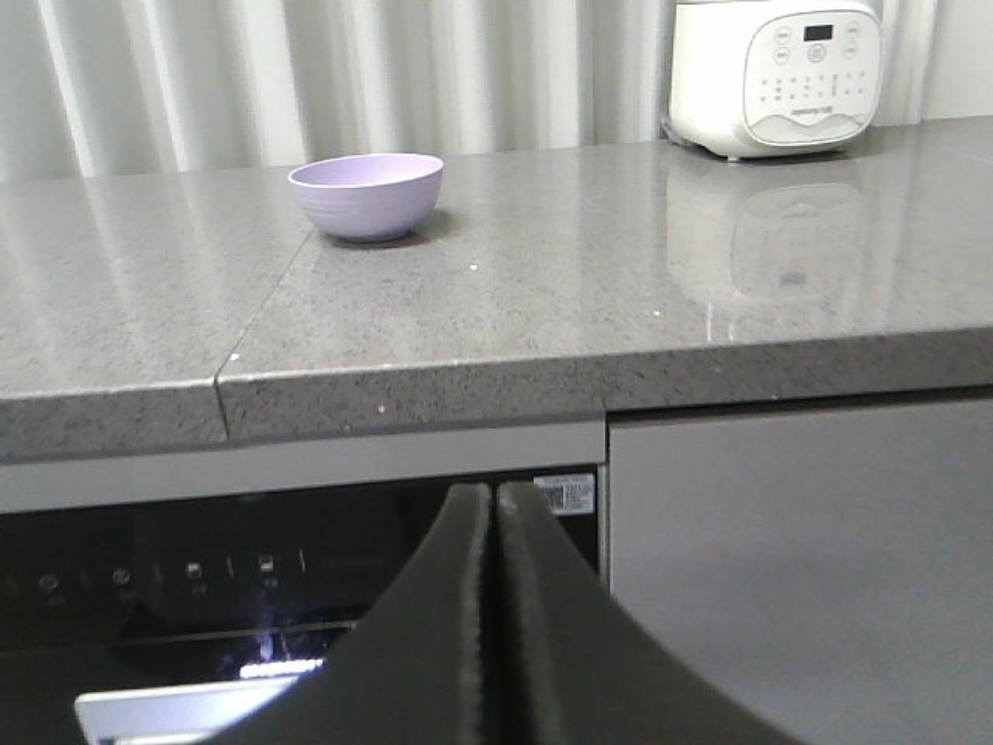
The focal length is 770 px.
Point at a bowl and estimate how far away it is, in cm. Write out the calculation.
Pixel: (360, 197)
Edge pixels: (298, 197), (436, 197)
Size in pixels = 436 − 298 = 138 px
Real size ≈ 11.2 cm
Depth = focal length × real size ÷ size in pixels = 770 × 11.2 ÷ 138 = 62.5 cm
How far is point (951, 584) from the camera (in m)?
0.540
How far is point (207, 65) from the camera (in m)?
0.989
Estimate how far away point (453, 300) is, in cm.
52.5
